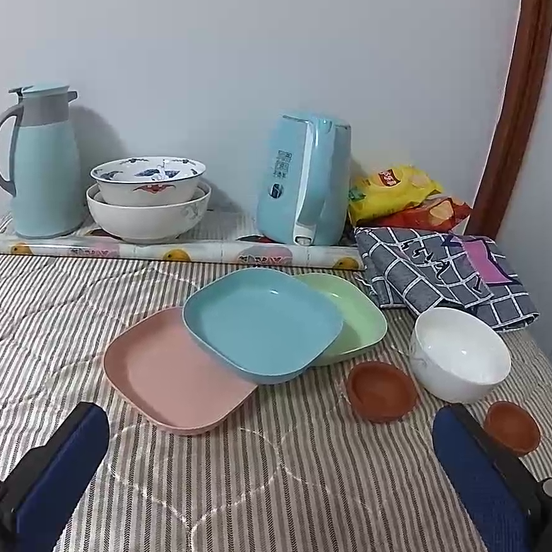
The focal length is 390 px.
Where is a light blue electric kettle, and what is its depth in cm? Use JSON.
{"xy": [304, 182], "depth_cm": 50.7}
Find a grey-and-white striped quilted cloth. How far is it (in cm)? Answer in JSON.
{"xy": [297, 539], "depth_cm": 25.4}
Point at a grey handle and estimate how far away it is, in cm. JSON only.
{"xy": [17, 108], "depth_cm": 42.6}
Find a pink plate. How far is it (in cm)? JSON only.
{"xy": [153, 362], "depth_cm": 37.3}
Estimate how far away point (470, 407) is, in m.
0.38
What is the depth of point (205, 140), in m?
0.63
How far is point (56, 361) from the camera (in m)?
0.36
